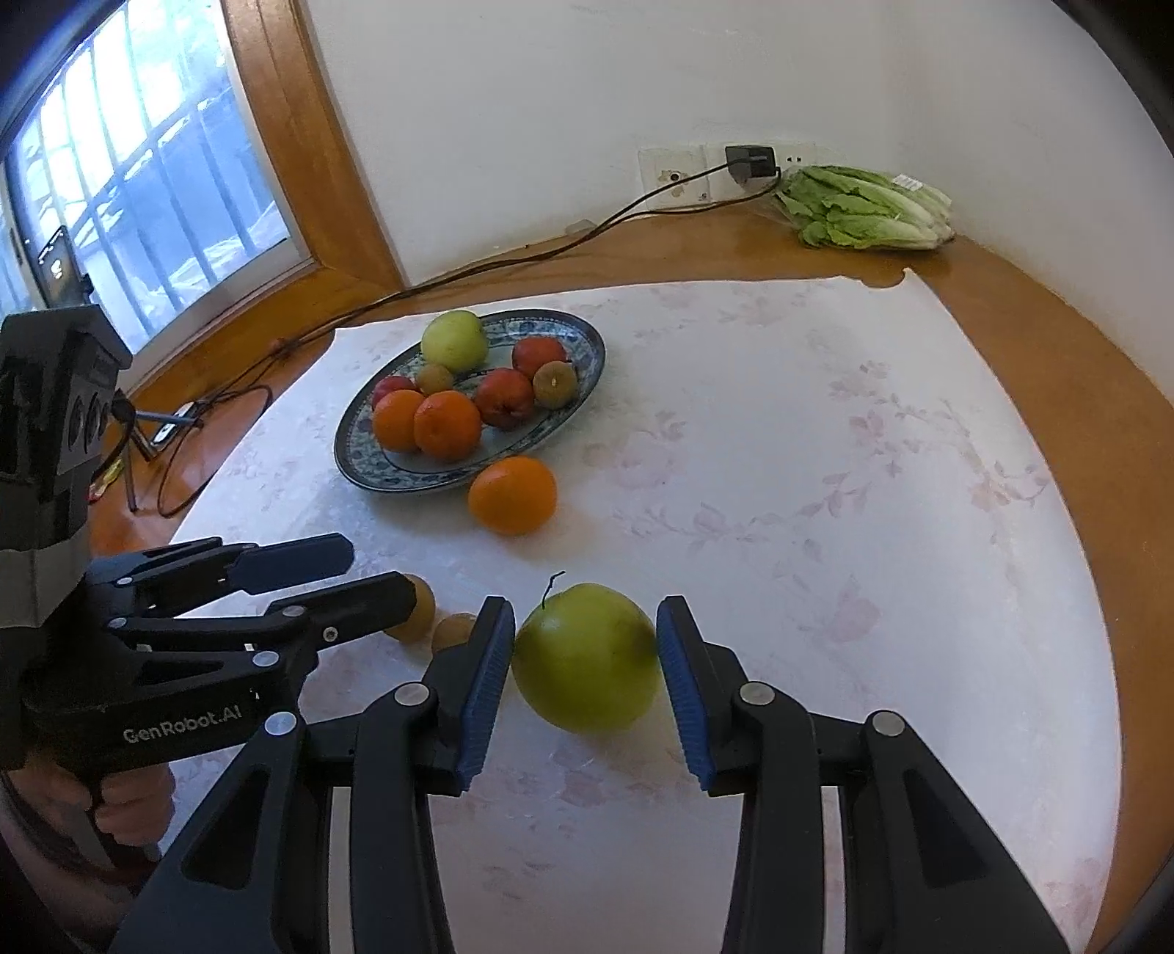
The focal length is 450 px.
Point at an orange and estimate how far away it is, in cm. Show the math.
Position in the image: (515, 492)
Edge pixels: (485, 525), (545, 465)
Size in the image = √((545 - 485)² + (525 - 465)²) = 85 px
Physical size ≈ 3.5 cm
Depth = focal length × physical size / size in the image = 450 × 3.5 / 85 = 18.5 cm
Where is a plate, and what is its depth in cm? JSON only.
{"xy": [373, 468], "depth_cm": 23.8}
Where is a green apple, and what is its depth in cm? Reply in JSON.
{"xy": [585, 650], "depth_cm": 11.1}
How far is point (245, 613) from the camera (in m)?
0.197
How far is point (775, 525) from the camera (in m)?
0.171
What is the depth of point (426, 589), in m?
0.166
